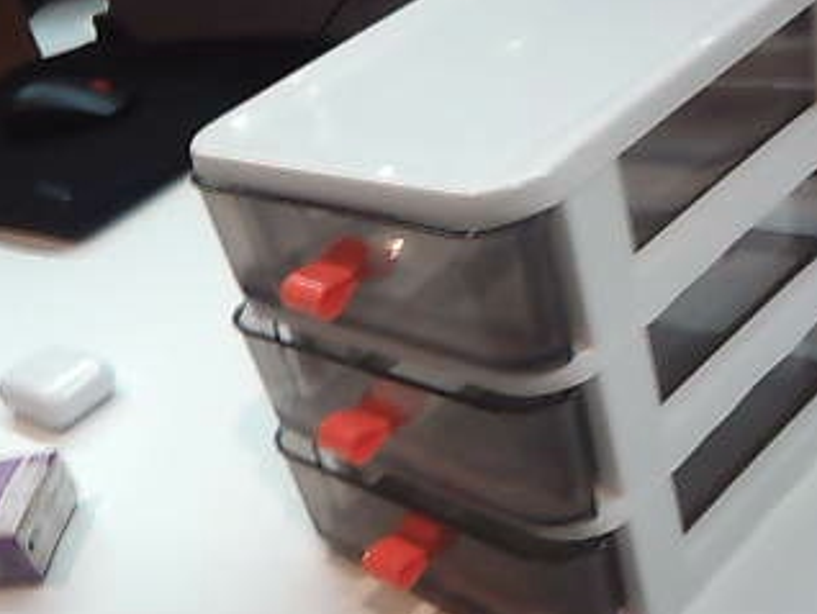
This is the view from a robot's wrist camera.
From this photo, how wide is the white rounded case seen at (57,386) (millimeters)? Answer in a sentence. The width of the white rounded case seen at (57,386) is 48 mm.
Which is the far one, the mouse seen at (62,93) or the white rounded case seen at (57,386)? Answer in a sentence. In this photo, of the mouse seen at (62,93) and the white rounded case seen at (57,386), the more distant one is the mouse.
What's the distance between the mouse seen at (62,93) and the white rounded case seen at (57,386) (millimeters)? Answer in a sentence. The distance from the mouse seen at (62,93) to the white rounded case seen at (57,386) is 383 mm.
